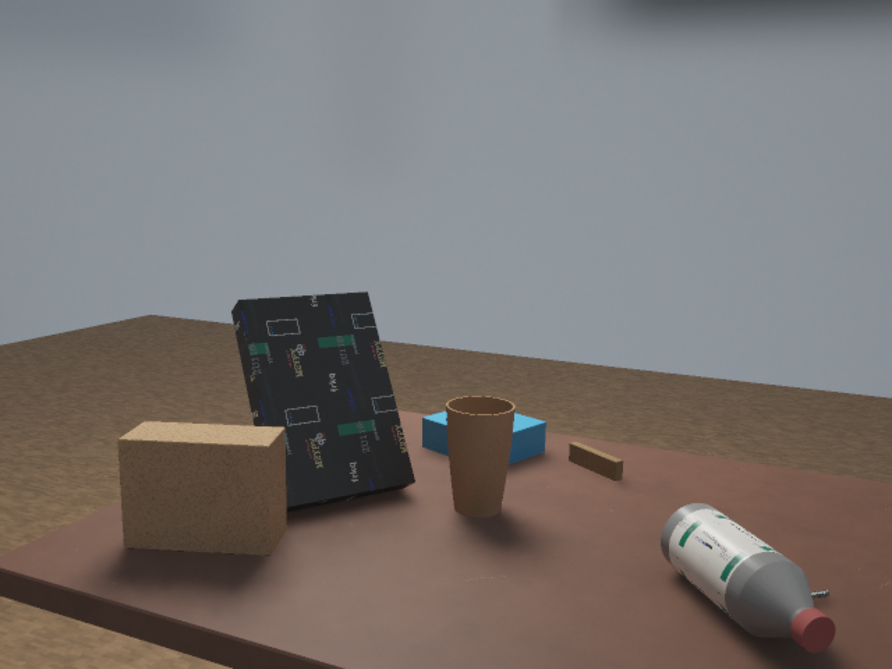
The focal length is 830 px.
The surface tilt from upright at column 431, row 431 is 0°.
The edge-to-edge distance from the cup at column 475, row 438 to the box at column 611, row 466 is 16.5 cm.
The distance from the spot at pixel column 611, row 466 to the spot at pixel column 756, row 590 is 37.6 cm.
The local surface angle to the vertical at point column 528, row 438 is 0°.
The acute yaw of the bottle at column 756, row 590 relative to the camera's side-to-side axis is 75°.
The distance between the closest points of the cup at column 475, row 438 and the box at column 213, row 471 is 17.7 cm.
